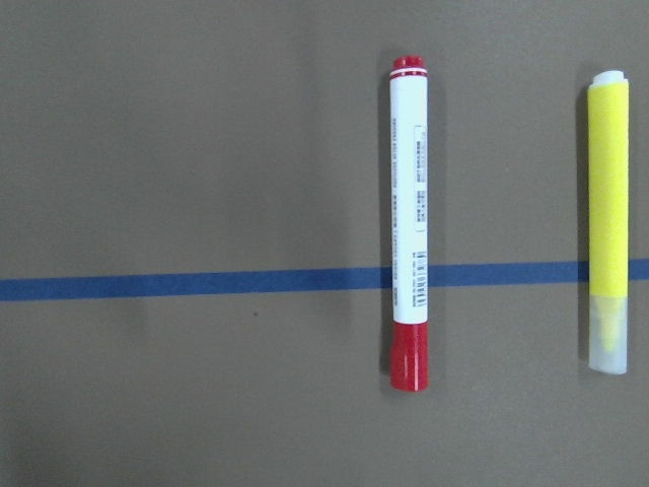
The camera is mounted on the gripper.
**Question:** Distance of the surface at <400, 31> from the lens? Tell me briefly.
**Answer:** Close to 20.9 centimetres.

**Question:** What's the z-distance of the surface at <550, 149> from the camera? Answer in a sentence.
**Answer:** It's roughly 21.6 centimetres from the lens.

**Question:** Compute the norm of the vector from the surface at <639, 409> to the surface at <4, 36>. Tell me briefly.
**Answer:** Close to 34.3 centimetres.

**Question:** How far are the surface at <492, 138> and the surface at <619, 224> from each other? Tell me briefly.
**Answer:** Around 6.7 centimetres, point to point.

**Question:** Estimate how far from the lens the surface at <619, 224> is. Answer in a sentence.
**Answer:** It's roughly 20.7 centimetres from the lens.

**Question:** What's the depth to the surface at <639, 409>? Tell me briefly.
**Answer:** 23.1 centimetres or so.

